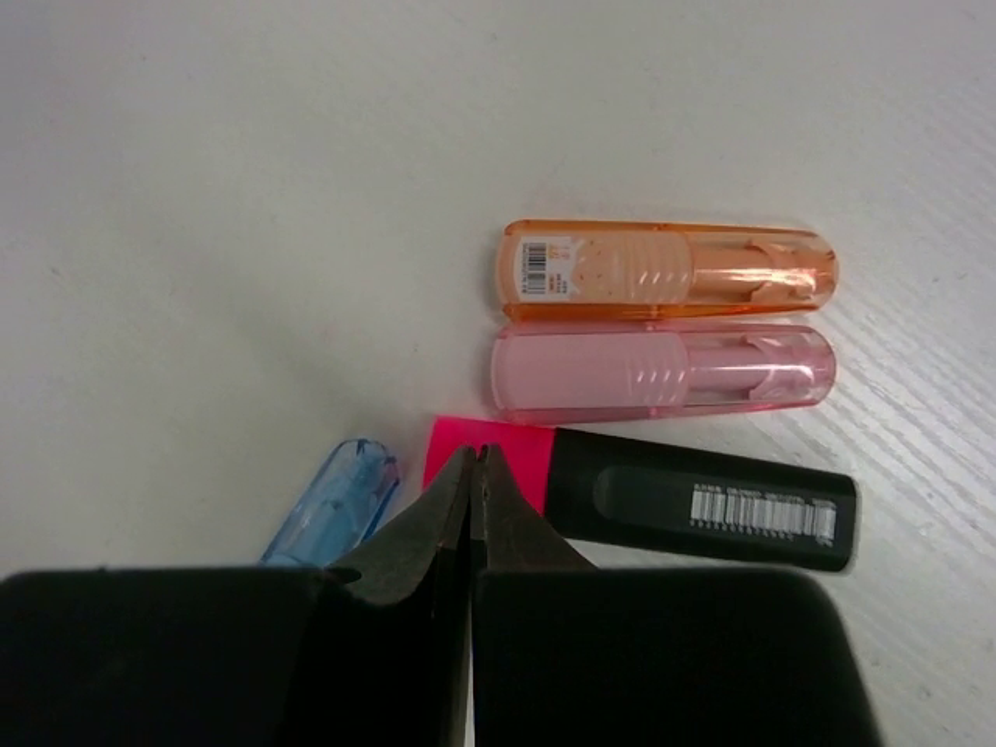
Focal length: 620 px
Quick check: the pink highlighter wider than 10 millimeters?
yes

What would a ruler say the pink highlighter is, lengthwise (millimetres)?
85

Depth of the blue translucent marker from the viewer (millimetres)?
164

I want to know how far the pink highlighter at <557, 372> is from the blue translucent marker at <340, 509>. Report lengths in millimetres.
68

